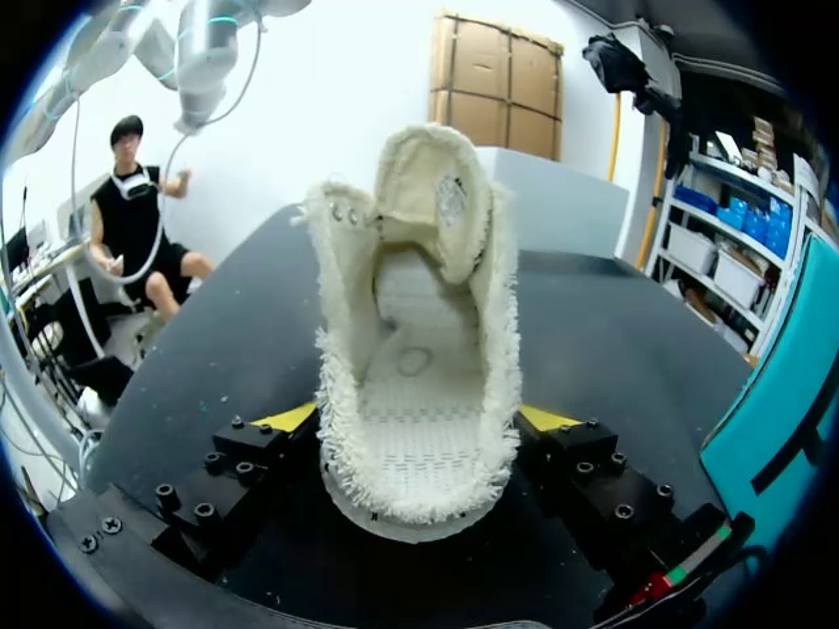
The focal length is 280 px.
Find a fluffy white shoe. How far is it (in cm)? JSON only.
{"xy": [421, 392], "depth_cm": 12.7}
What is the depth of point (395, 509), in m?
0.068
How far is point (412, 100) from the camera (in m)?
1.171
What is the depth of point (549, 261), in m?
0.362
